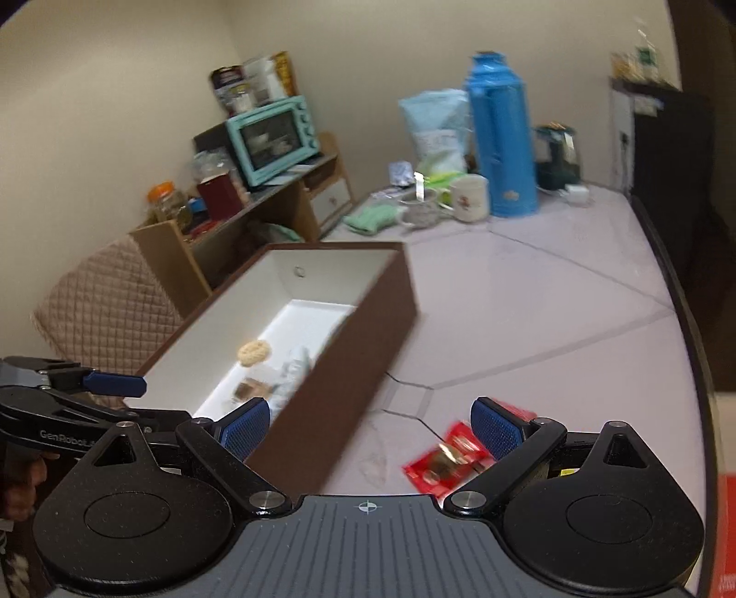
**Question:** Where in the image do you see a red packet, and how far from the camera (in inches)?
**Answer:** (444, 462), 11.6 in

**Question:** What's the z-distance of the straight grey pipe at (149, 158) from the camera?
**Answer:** not in the image

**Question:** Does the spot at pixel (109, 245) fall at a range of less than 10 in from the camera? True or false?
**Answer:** false

